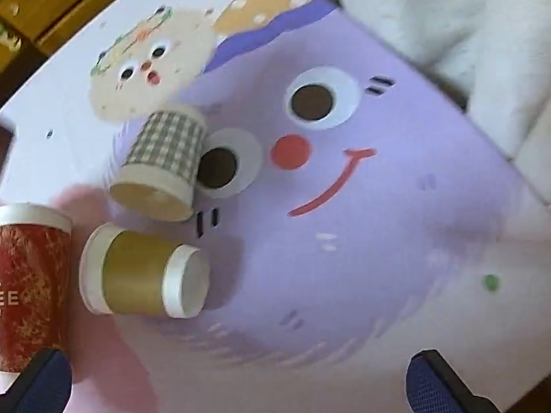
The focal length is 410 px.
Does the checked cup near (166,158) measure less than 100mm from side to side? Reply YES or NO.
YES
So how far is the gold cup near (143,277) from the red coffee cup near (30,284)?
Around 127mm, point to point.
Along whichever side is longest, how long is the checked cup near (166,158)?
I'd put the checked cup near (166,158) at 97mm.
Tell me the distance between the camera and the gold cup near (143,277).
I'd estimate 294mm.
